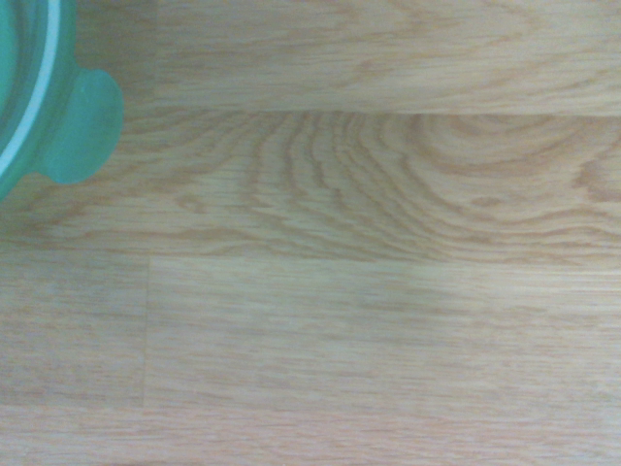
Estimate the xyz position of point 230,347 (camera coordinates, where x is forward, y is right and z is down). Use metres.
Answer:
(0.206, -0.029, 0.042)

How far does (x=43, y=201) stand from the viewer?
8.23 inches

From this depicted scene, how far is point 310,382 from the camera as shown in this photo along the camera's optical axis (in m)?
0.206

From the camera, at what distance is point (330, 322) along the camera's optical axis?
0.677 ft

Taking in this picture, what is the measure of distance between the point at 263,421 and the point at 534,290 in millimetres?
104

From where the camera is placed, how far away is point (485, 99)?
0.684ft

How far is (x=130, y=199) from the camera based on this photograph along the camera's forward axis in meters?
0.209

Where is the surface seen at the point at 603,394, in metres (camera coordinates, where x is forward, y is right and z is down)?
(0.204, 0.100, 0.057)

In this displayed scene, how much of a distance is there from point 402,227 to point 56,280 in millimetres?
123

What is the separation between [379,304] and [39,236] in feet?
0.400

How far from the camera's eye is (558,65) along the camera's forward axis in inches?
8.21

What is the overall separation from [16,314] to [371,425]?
0.130m

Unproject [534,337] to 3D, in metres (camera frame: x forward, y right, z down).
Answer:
(0.205, 0.077, 0.038)

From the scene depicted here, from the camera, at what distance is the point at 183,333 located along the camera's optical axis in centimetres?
20.7

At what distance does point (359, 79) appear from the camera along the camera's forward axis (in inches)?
8.25

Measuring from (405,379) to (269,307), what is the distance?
53mm

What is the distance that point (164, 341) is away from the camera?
0.678ft

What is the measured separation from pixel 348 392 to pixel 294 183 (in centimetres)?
7.6
